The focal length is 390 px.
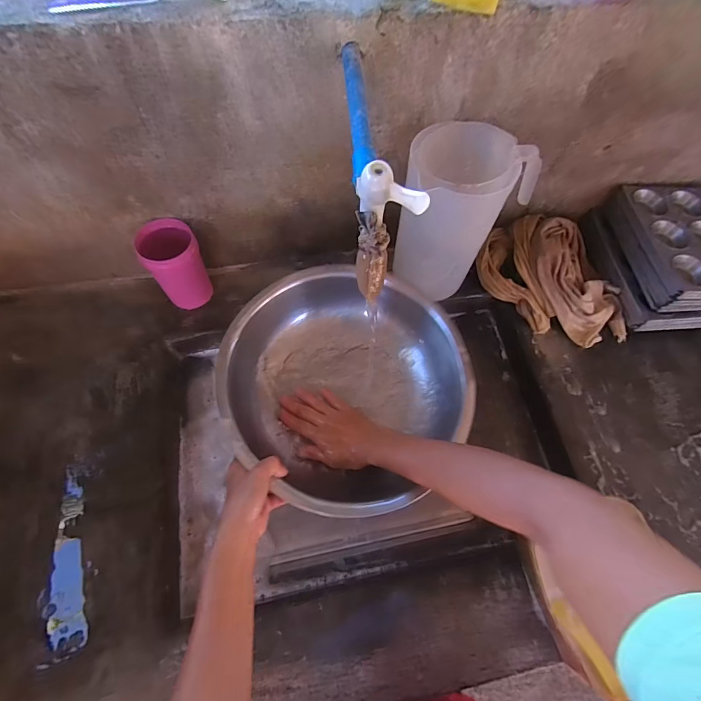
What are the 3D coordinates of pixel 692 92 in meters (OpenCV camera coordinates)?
(0.513, -0.387, 0.578)

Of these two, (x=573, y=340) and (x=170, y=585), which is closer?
(x=170, y=585)

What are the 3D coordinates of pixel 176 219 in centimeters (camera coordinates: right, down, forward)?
(-27.3, -20.5, 60.5)

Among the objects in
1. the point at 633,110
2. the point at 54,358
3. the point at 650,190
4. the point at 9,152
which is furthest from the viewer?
the point at 650,190

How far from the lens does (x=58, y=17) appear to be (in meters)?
0.386

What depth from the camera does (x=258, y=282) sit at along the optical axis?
0.724 m

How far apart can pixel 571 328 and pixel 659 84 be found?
37.5 centimetres

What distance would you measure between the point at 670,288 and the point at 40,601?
103.3 centimetres

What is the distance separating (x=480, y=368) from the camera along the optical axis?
73.2 centimetres

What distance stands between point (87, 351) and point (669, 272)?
3.218 ft

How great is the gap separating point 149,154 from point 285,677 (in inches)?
27.23

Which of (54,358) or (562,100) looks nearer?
(562,100)

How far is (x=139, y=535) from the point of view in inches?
21.01

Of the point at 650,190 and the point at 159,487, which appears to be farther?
the point at 650,190

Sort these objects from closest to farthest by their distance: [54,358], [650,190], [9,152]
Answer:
1. [9,152]
2. [54,358]
3. [650,190]

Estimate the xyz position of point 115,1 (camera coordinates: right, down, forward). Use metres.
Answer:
(-0.246, -0.365, 0.403)

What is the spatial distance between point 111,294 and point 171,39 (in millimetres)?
450

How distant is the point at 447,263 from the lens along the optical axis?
656 millimetres

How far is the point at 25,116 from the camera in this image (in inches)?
17.73

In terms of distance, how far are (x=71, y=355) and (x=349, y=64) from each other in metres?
0.614

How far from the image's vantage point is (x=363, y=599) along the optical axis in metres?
0.520

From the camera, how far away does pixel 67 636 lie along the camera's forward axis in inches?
18.88

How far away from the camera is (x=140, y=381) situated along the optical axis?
633 mm
